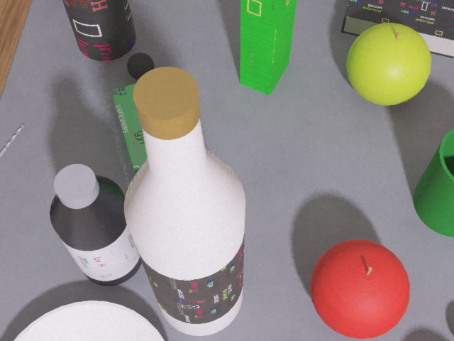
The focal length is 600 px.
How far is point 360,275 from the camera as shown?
1.525ft

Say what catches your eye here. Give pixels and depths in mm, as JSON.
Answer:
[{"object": "ball", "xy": [139, 65], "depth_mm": 629}]

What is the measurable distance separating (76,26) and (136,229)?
0.338 m

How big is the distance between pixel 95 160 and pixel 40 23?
0.667 ft

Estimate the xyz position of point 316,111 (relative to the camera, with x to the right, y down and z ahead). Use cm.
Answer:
(9.5, -6.2, 63.0)

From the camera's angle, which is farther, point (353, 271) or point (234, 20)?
point (234, 20)

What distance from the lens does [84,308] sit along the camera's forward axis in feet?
1.670

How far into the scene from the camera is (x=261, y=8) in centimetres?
53.6

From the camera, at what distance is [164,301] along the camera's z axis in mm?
453

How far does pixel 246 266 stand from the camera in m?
0.548

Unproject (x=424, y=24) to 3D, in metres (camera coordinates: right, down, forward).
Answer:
(0.215, -0.159, 0.650)

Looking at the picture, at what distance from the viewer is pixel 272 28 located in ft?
1.804

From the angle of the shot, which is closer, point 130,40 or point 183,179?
point 183,179

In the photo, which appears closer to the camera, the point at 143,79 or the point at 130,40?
the point at 143,79

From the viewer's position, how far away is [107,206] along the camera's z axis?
1.475 feet

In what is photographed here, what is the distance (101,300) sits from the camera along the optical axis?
53.5cm

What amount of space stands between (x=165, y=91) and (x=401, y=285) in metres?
0.287

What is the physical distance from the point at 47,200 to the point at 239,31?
0.286 meters
